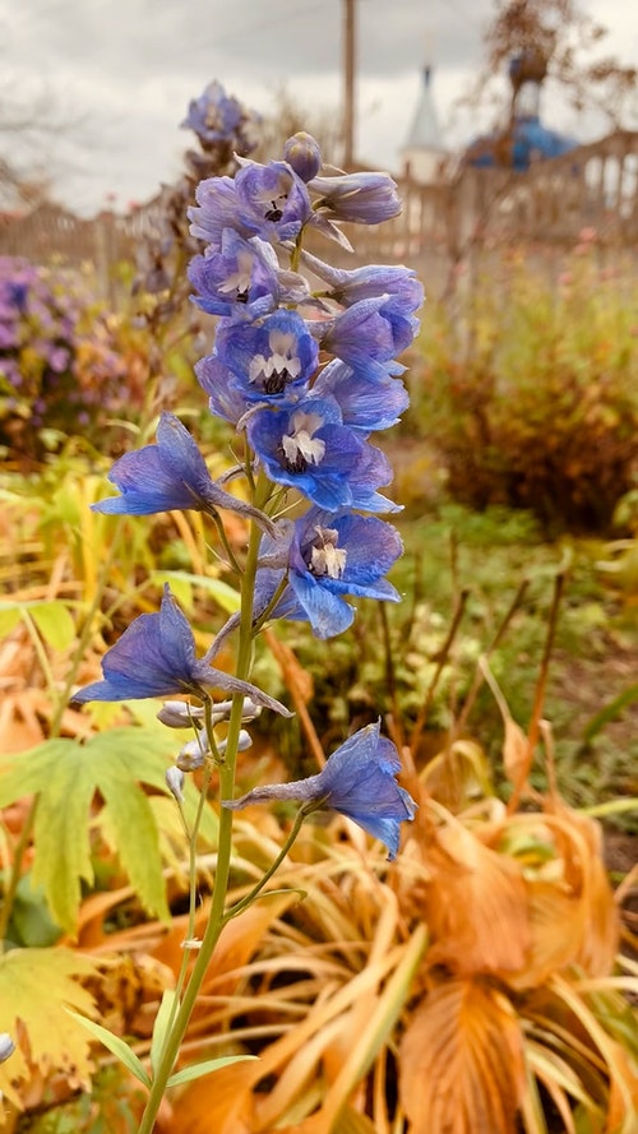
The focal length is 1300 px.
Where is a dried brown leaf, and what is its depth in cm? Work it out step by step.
Position in the image: (475, 905)
Endpoints: (451, 819), (493, 971)
Span in the image = √((493 - 451)² + (971 - 819)²) = 158 px
Actual span ≈ 6.7 cm
Distance from the camera = focal length · actual span / span in the image = 1300 · 6.7 / 158 = 55.1 cm
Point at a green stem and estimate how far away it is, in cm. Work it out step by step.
Position in the image: (269, 870)
Endpoints: (229, 920), (308, 813)
Span in the image = √((308 - 229)² + (920 - 813)²) = 133 px
Actual span ≈ 3.2 cm
Distance from the camera = focal length · actual span / span in the image = 1300 · 3.2 / 133 = 31.3 cm
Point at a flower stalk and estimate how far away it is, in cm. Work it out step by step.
Position in the image: (289, 490)
Endpoints: (143, 1133), (304, 138)
Span in the image = √((304 - 143)² + (1133 - 138)²) = 1008 px
Actual span ≈ 24.0 cm
Distance from the camera = focal length · actual span / span in the image = 1300 · 24.0 / 1008 = 31.0 cm
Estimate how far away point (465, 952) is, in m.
0.541
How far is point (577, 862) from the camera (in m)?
0.593
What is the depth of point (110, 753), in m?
0.483
